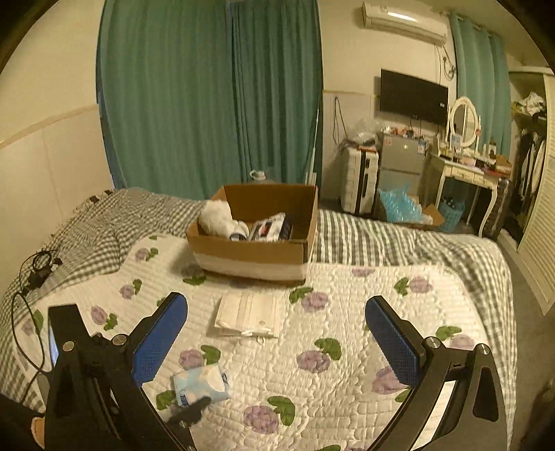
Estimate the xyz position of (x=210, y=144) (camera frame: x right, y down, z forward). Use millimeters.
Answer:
(-579, -775, 1690)

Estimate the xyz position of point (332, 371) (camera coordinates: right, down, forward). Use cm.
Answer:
(7.2, 18.1, 23.0)

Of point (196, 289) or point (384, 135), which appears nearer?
point (196, 289)

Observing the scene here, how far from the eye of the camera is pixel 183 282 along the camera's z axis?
396mm

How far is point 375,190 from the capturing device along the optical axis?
5.386 ft

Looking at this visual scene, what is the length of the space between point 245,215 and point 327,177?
1.779 m

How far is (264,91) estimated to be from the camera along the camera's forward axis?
1.847 m

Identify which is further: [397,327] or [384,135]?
[384,135]

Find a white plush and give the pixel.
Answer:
[216, 216]

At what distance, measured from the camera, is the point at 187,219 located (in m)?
0.586

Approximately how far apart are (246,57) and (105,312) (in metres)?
2.401

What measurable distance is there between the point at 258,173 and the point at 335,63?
1334mm

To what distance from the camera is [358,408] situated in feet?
0.529

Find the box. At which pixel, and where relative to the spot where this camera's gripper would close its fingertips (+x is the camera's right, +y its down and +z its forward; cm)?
[253, 256], offset (-3.8, 0.2, 21.3)

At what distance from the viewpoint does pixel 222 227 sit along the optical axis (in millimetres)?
372

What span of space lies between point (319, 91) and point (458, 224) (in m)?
1.977

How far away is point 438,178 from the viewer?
1439 mm

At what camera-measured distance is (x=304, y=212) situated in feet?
1.589

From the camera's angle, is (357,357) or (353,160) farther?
(353,160)
